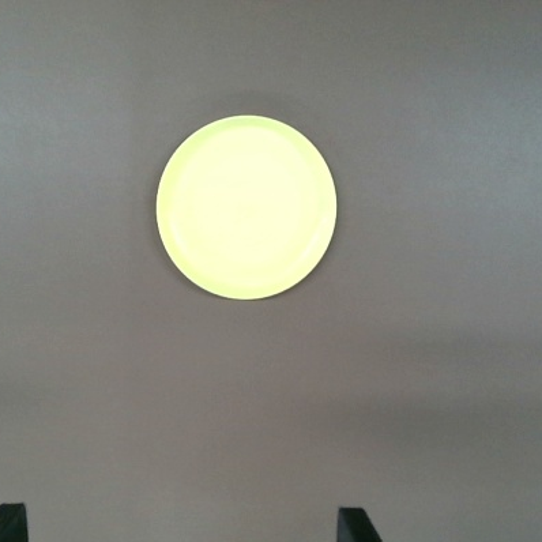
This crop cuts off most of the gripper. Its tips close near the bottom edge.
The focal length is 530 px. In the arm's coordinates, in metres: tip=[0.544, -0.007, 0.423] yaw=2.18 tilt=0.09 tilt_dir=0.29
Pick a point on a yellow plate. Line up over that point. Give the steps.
Yellow plate: at (244, 200)
Where the gripper would land: (219, 306)
Error right in the picture ≈ 0.027 m
Error up in the picture ≈ 0.113 m
Picture right, in the arm's axes = (cos(yaw), sin(yaw)) = (cos(2.18), sin(2.18)) = (-0.572, 0.820)
Picture up, in the arm's axes = (-sin(yaw), cos(yaw)) = (-0.820, -0.572)
Move = error right * picture right + error up * picture up = 0.027 * (-0.572, 0.820) + 0.113 * (-0.820, -0.572) = (-0.108, -0.042) m
New position = tip + move = (0.544, -0.007) + (-0.108, -0.042) = (0.436, -0.049) m
Length of the move = sqrt((-0.108)^2 + (-0.042)^2) = 0.116 m
Lined up before moving (within 0.02 m)? 0.116 >= 0.02, so no
